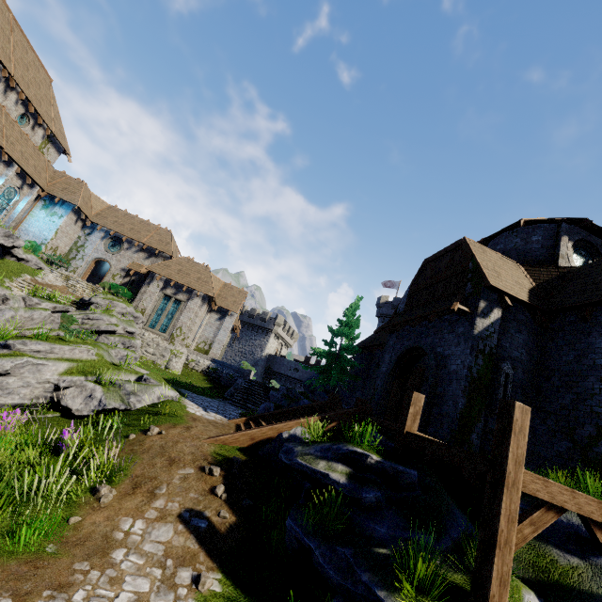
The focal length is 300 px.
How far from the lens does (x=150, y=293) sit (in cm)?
2833

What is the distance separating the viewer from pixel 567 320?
10.9 metres

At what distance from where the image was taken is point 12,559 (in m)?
4.66

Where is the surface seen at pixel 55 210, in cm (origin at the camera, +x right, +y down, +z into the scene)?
(-2302, -853, 2828)

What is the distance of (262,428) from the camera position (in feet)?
32.1

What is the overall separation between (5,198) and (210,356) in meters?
21.7

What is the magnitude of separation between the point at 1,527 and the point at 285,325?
1967 inches

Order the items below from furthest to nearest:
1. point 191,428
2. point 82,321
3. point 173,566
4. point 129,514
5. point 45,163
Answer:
1. point 45,163
2. point 82,321
3. point 191,428
4. point 129,514
5. point 173,566

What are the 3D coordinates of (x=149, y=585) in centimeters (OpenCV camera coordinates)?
(-257, 481, 509)

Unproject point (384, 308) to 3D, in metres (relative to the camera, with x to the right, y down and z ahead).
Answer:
(12.58, 1.07, 45.50)

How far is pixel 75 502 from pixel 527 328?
48.2 feet

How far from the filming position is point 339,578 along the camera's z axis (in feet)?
17.0

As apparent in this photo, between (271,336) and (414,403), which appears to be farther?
(271,336)

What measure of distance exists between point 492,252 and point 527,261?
7.52 ft

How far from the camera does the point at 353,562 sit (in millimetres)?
5242

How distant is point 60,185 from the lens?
96.2 ft

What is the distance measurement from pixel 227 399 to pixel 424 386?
13.2 metres

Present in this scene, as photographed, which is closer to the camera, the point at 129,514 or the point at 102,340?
the point at 129,514

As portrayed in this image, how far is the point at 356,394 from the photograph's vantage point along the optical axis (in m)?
24.5

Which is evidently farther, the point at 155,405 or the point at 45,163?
the point at 45,163

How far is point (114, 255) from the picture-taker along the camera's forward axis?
31281mm

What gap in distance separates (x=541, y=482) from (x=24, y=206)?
37584mm

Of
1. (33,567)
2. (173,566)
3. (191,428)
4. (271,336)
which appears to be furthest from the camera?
(271,336)
